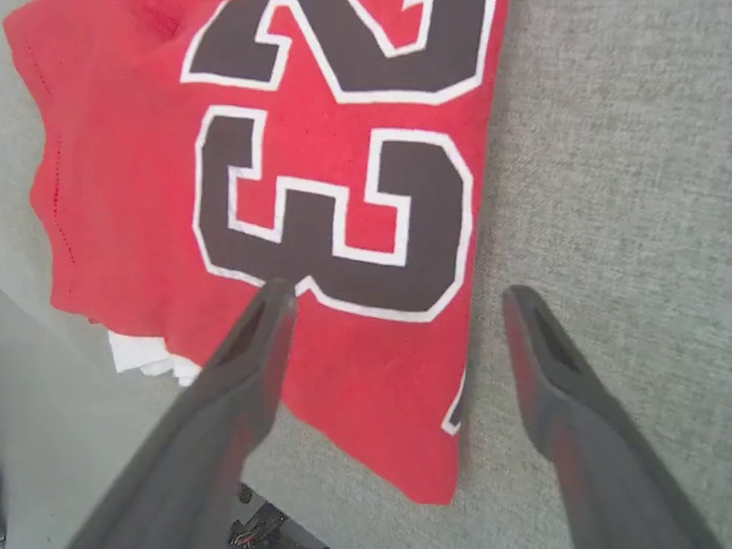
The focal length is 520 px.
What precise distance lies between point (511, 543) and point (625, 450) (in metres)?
0.09

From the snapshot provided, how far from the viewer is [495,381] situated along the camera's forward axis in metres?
0.14

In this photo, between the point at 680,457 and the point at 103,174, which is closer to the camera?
the point at 680,457

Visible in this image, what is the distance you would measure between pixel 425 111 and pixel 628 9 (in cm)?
4.9

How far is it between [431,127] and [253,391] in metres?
0.07

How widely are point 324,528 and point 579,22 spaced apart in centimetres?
17.8

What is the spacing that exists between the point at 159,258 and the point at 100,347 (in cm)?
13.6

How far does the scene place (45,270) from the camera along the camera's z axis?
32.4cm

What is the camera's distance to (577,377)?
0.08 m

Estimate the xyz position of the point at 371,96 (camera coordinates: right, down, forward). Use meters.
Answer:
(0.002, -0.043, 0.126)

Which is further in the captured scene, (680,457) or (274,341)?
(680,457)

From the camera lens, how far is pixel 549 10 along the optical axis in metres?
0.12

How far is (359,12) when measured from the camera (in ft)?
0.43

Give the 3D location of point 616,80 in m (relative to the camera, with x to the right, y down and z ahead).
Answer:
(0.055, -0.043, 0.111)

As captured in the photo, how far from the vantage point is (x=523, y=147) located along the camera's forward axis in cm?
12.6

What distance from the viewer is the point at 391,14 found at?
0.410 ft

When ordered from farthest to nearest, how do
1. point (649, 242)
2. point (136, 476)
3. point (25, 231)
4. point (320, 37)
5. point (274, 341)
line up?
1. point (25, 231)
2. point (320, 37)
3. point (649, 242)
4. point (274, 341)
5. point (136, 476)

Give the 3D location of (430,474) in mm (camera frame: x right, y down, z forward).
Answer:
(18, 54, 143)

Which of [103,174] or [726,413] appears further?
[103,174]

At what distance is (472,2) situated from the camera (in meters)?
0.11

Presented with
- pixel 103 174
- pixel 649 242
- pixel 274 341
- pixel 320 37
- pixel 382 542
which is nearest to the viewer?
pixel 274 341

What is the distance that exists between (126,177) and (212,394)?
5.69 inches

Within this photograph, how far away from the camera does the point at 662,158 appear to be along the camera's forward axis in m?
0.11
